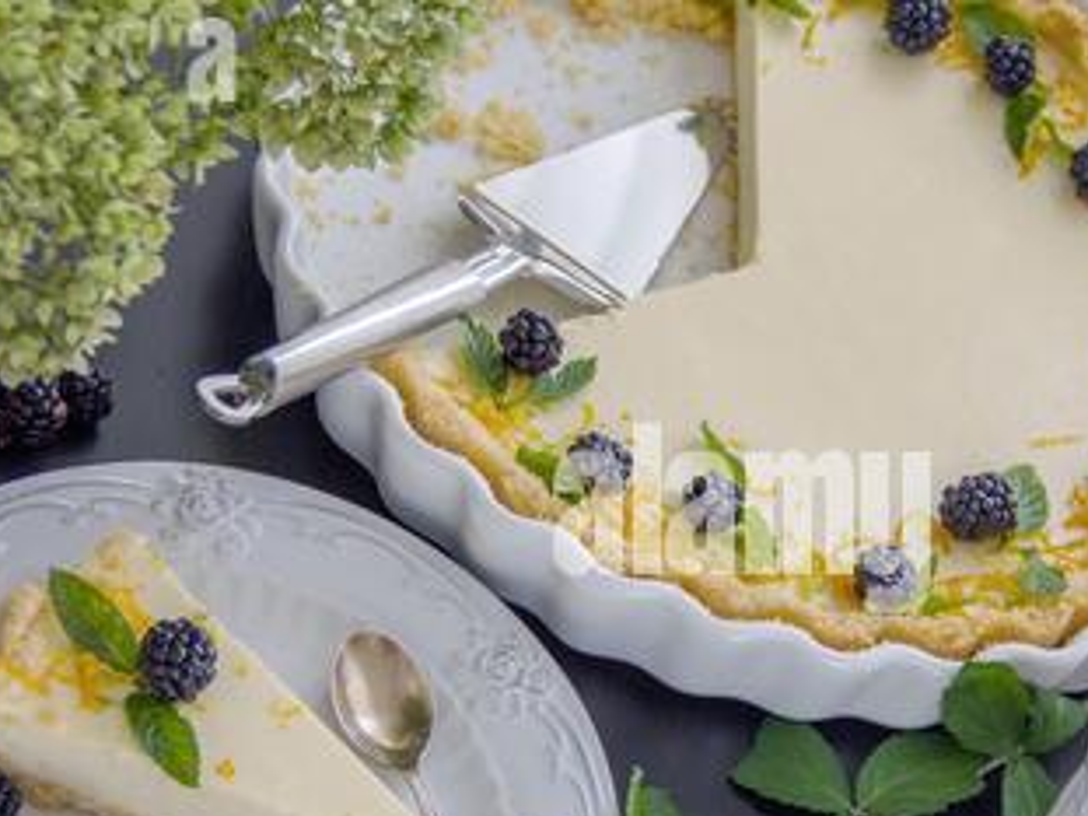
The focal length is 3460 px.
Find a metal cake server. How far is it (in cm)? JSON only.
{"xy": [533, 236], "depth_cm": 102.5}
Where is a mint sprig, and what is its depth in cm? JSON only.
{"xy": [92, 621], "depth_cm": 90.0}
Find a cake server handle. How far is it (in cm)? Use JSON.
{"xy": [358, 334], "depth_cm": 96.0}
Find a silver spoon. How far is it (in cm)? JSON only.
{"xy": [400, 744], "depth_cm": 93.2}
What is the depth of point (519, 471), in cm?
96.3
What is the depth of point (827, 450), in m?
1.010
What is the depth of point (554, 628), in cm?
97.9
